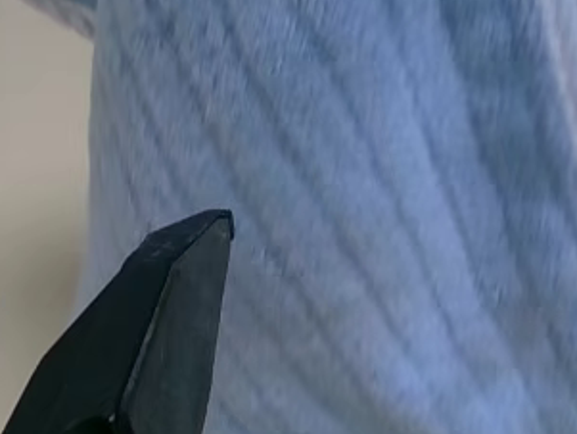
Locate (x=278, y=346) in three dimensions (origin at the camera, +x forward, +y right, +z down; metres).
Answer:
(0.204, -0.002, 0.034)

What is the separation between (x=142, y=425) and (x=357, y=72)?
0.339ft

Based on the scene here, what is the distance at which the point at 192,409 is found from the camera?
103 mm

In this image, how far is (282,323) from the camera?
0.200 m

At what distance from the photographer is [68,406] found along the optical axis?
0.078m

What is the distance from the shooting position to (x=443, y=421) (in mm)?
209

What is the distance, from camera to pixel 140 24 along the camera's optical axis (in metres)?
0.173

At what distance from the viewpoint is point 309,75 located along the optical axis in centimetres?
16.7

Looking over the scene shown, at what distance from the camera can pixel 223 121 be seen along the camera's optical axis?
0.176 m

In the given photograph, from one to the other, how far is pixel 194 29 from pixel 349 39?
0.035 meters

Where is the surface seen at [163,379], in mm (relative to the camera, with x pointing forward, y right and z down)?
(91, -14, 19)

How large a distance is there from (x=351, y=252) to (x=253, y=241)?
2.4cm

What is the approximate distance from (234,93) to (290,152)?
19 millimetres

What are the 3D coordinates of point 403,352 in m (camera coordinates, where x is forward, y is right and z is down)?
(0.201, 0.031, 0.036)

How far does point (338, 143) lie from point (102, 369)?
102mm

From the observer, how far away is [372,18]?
160mm

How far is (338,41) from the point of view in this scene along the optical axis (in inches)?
6.39
